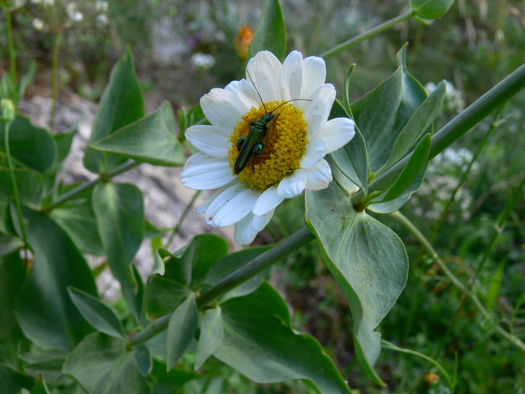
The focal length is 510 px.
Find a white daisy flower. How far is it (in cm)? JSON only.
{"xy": [280, 141], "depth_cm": 7.6}
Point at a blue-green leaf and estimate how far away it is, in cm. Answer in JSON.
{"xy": [358, 265], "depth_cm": 7.4}
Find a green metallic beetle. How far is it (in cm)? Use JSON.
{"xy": [255, 136], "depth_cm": 7.4}
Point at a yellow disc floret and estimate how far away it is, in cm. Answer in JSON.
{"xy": [274, 147], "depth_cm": 7.6}
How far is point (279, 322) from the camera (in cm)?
9.7
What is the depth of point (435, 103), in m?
0.069
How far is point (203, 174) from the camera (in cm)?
7.9
